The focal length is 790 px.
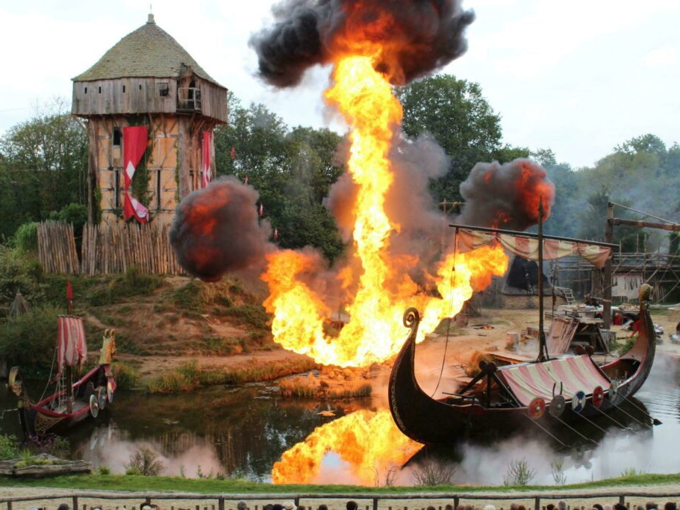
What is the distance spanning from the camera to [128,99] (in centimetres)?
3557

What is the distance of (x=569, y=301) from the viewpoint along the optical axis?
38.6m

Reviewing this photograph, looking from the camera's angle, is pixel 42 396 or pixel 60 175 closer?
pixel 42 396

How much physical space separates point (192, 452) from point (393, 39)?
480 inches

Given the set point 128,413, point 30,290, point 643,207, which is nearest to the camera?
point 128,413

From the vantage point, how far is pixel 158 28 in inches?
1517

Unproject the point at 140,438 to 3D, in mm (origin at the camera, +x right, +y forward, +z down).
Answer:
(-5141, 20491, 4737)

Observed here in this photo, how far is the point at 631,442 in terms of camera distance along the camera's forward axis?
20078 mm

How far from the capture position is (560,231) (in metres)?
55.4

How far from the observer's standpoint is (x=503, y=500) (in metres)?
12.6

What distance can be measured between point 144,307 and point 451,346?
482 inches

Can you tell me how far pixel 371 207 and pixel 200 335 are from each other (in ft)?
32.8

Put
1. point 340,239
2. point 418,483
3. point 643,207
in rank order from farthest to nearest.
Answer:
1. point 643,207
2. point 340,239
3. point 418,483

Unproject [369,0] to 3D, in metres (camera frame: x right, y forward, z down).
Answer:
(0.78, 21.18, -6.80)

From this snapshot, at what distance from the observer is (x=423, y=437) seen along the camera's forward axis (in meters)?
18.7

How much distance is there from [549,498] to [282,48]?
52.1 feet

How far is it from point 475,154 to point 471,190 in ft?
50.1

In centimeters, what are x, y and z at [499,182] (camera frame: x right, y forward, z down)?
(621, 3082, -282)

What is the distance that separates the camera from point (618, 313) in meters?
34.1

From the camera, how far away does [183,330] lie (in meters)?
30.5

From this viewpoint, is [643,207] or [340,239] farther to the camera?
[643,207]

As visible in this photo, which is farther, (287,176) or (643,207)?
(643,207)

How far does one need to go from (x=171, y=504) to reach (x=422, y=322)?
46.3 ft
